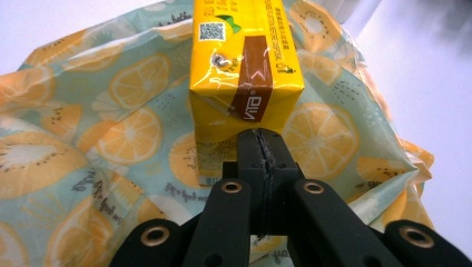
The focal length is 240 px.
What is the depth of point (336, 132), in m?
0.14
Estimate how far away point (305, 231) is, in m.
0.06
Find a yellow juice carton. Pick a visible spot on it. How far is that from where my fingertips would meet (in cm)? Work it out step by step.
Where the fingertips would meet: at (256, 149), depth ~ 11.4 cm
Yellow juice carton: at (246, 79), depth ~ 8.4 cm
Ahead = object depth - fingertip depth = 8.4 - 11.4 = -3.0 cm
Right of the fingertips ~ -0.6 cm
Down from the fingertips ~ -2.6 cm
Distance = sqrt(ahead**2 + right**2 + down**2) = sqrt((-3.0)**2 + (-0.6)**2 + (-2.6)**2) = 4.0 cm
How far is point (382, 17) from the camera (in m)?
0.29
